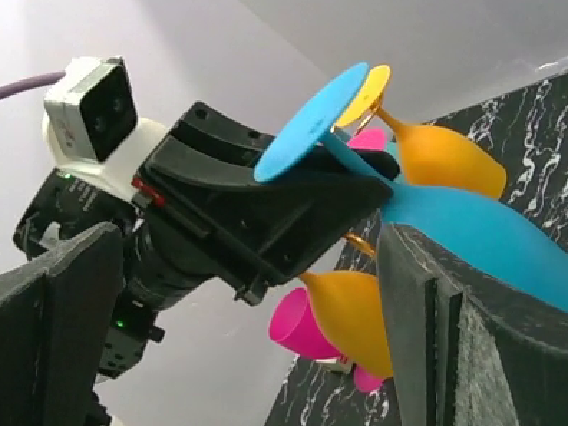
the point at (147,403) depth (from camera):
0.93 m.
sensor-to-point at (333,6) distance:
1.01 m.
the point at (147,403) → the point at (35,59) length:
0.59 m.
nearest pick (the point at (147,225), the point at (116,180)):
The point at (116,180).
